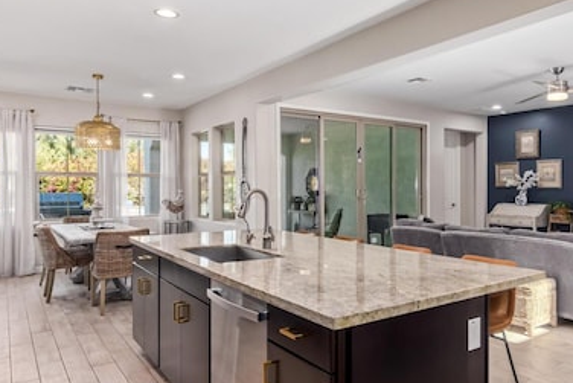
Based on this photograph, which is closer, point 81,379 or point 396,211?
point 81,379

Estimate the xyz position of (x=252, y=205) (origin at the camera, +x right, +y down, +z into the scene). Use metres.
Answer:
(-0.39, 0.17, 5.96)

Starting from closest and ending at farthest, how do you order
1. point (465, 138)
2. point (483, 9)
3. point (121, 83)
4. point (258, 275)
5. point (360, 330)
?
point (360, 330) → point (258, 275) → point (483, 9) → point (121, 83) → point (465, 138)

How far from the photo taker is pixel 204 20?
12.7ft

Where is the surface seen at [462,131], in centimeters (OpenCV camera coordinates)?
(328, -111, 845)

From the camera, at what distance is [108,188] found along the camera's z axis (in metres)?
7.63

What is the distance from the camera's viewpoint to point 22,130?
7.10 metres

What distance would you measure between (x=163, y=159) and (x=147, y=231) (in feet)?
10.3

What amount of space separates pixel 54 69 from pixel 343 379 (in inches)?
210

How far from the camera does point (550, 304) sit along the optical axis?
3.79 metres

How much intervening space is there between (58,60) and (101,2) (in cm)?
193

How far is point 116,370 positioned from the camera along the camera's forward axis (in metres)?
3.40

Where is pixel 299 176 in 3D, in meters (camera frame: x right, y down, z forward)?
(0.20, -0.21, 6.57)

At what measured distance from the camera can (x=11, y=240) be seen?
7.02 meters

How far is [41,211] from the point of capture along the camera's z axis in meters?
7.51

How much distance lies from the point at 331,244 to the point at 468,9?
5.80 ft

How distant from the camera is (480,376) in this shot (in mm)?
1793

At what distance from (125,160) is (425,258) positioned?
632 centimetres

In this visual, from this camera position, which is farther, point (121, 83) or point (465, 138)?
point (465, 138)

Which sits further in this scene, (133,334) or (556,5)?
(133,334)

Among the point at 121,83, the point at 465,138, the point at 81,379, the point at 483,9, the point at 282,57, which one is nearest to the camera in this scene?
the point at 483,9

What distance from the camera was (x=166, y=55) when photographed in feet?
16.3

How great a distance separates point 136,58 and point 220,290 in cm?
362
